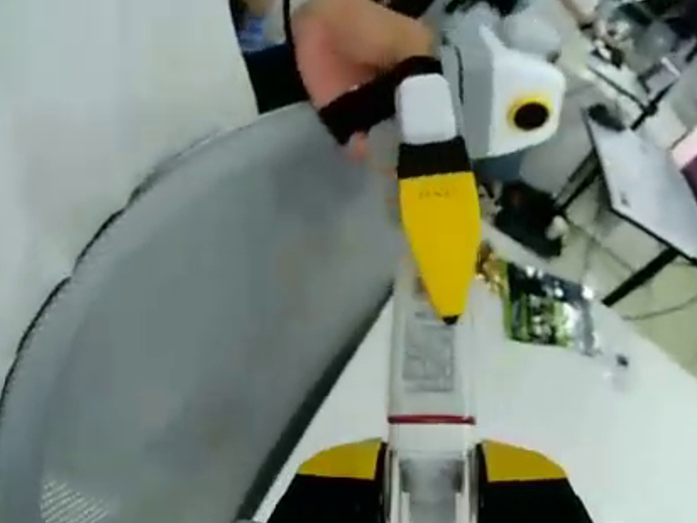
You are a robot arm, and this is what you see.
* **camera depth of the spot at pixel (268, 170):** 24 centimetres
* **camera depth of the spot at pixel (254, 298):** 27 centimetres
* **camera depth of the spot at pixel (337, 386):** 31 centimetres
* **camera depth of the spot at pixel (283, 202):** 26 centimetres
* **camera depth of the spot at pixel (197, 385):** 23 centimetres
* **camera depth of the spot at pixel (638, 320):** 145 centimetres
